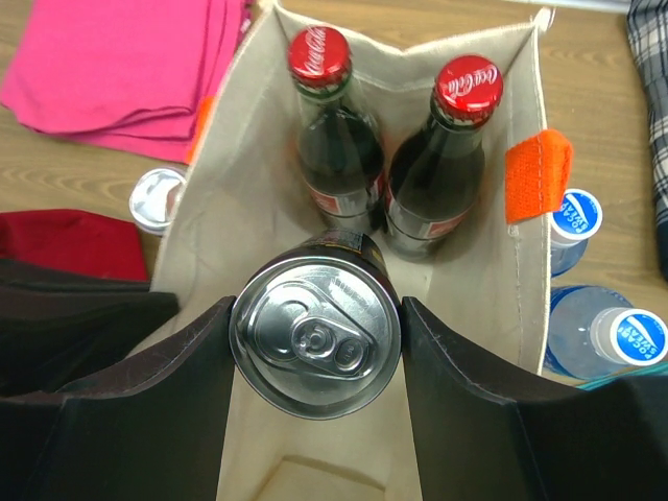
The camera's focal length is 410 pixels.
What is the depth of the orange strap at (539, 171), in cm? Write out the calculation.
Real span ≈ 3.6 cm
Edge pixels: (539, 134), (539, 214)
Span in pixels = 214 − 134 = 80 px
Distance = focal length × real span / span in pixels = 410 × 3.6 / 80 = 18.4 cm
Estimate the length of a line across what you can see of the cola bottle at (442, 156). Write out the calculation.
Real span ≈ 5.1 cm
Edge pixels: (400, 146), (484, 167)
Span in pixels = √((484 − 400)² + (167 − 146)²) = 87 px
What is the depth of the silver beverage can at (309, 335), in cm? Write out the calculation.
Real span ≈ 5.5 cm
Edge pixels: (239, 368), (396, 295)
Span in pixels = √((396 − 239)² + (368 − 295)²) = 173 px
Distance = focal length × real span / span in pixels = 410 × 5.5 / 173 = 13.0 cm
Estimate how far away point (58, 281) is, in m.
0.16
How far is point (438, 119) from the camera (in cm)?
18.0
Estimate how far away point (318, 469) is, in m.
0.40
